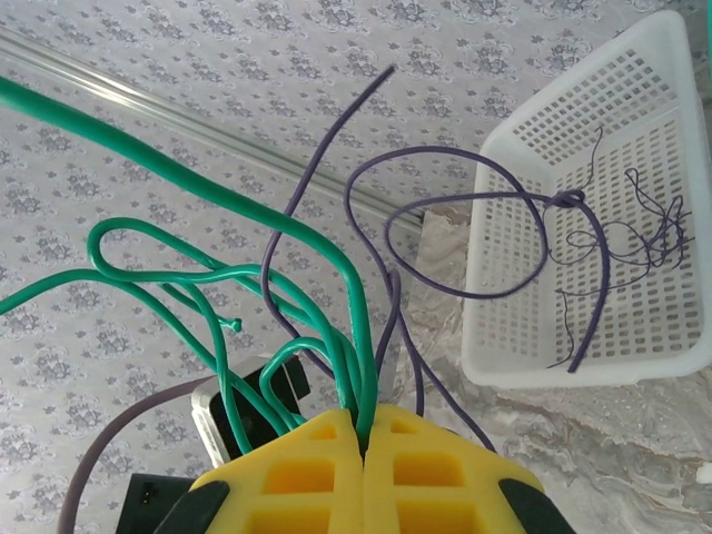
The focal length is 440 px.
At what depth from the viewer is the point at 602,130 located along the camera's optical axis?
20.55 inches

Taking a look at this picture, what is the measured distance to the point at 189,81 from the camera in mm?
715

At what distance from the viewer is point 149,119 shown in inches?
30.96

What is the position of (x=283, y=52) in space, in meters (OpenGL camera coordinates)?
(-0.105, 0.304, -0.611)

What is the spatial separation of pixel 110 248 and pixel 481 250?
59.0 cm

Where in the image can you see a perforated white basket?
[579,367]

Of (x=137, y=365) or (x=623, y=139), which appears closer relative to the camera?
(x=623, y=139)

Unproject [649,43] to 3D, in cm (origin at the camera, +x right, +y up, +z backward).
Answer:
(28.7, 22.0, -42.4)

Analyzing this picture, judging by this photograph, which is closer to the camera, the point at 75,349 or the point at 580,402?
the point at 580,402

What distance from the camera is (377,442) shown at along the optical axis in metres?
0.075

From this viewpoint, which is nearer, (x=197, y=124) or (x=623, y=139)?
(x=623, y=139)

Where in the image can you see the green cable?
(355, 323)

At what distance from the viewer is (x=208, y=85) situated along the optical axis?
714 millimetres

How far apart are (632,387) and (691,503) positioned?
0.335 ft

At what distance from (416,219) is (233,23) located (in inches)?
21.31

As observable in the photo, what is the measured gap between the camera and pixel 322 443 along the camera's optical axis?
7.5cm

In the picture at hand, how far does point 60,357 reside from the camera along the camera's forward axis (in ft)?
2.159

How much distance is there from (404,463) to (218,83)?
0.753m

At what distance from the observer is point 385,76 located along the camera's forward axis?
591 millimetres
